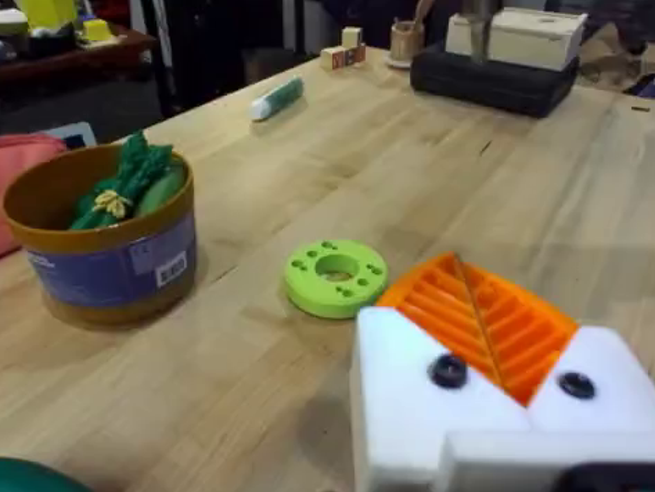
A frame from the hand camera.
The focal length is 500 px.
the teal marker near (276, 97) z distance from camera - 29.9 inches
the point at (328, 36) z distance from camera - 141.3 inches
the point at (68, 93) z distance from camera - 132.0 inches
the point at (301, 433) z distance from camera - 12.8 inches
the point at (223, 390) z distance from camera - 13.9 inches
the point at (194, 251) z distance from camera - 16.7 inches
